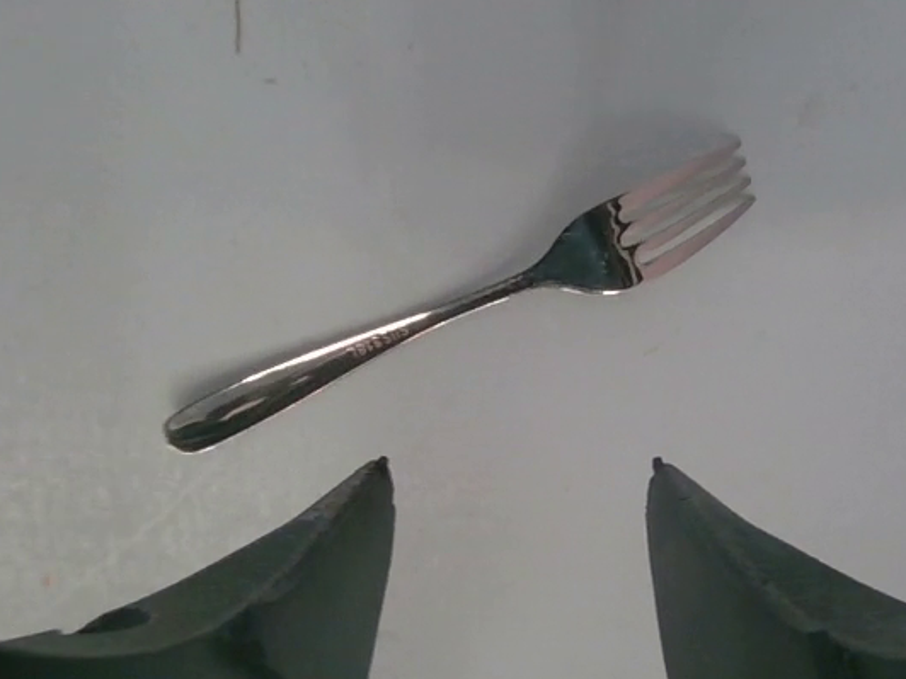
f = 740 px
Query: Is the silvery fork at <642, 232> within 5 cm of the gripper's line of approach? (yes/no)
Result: Yes.
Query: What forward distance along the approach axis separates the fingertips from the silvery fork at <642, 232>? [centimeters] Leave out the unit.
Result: 7.3
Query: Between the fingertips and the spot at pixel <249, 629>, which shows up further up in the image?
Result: The fingertips.
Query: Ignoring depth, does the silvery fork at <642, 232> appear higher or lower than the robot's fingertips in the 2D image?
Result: Higher.
